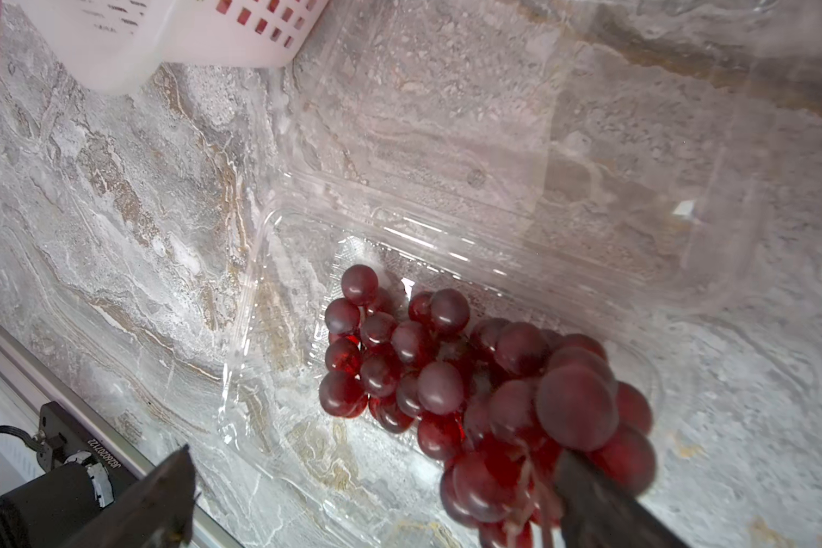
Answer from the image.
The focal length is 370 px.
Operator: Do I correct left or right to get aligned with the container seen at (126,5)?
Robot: left
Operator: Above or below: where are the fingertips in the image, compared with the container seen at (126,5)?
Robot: In the image, the fingertips are below the container seen at (126,5).
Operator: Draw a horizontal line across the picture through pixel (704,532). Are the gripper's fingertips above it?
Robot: Yes.
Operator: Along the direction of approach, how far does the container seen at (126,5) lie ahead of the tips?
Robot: The container seen at (126,5): 14.6 cm.
